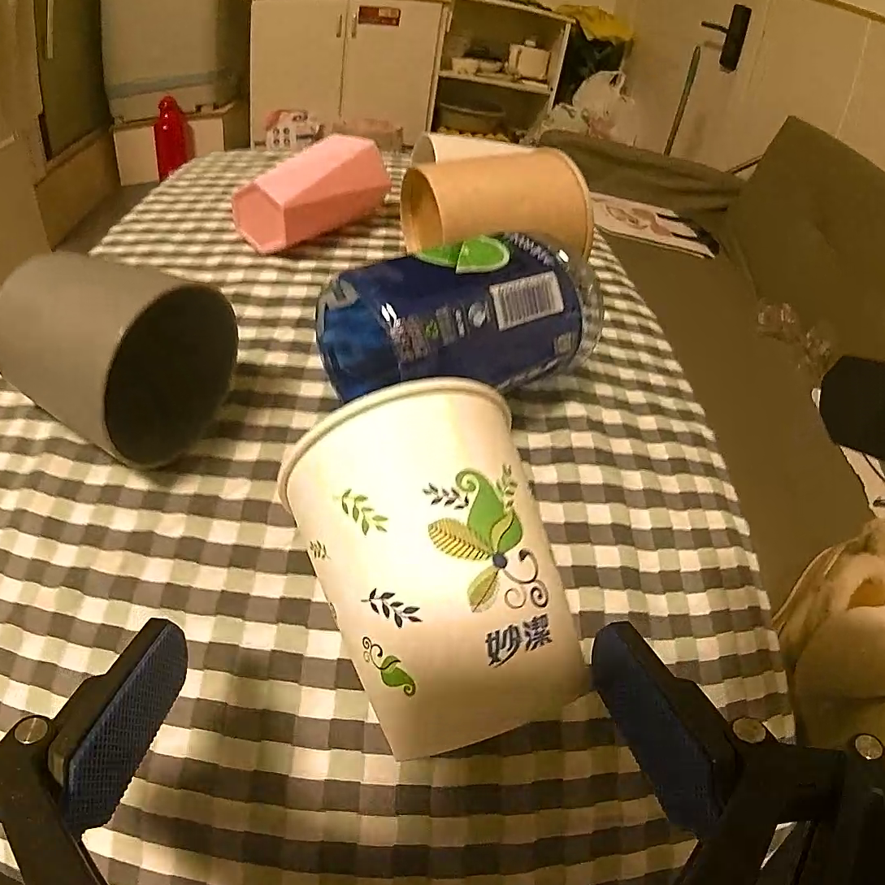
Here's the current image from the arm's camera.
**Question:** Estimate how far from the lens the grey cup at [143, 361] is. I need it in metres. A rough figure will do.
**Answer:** The grey cup at [143, 361] sits about 0.19 m away.

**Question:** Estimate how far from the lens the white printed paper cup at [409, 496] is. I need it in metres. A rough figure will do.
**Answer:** The white printed paper cup at [409, 496] sits about 0.11 m away.

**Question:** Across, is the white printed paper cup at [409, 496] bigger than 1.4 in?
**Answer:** Yes

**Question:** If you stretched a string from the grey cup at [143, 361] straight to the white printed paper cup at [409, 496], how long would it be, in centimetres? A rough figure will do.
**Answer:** That's roughly 15 cm.

